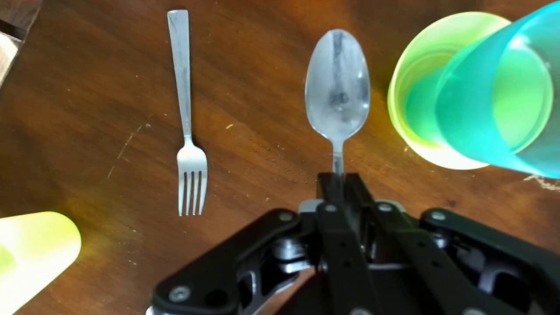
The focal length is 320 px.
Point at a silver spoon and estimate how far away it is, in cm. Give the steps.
Pixel: (337, 87)
Edge pixels: (337, 29), (337, 174)
Span in the image = 174 - 29 = 145 px
Physical span ≈ 7.6 cm
Depth = focal length · physical span / span in the image = 320 · 7.6 / 145 = 16.8 cm
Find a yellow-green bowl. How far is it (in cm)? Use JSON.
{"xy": [451, 159], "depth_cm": 25.0}
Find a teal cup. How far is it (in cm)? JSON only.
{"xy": [468, 100], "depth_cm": 17.3}
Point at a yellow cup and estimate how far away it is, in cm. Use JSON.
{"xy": [39, 250], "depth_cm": 25.5}
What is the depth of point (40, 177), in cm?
30.5
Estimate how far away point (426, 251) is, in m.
0.09
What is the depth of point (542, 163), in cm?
17.6
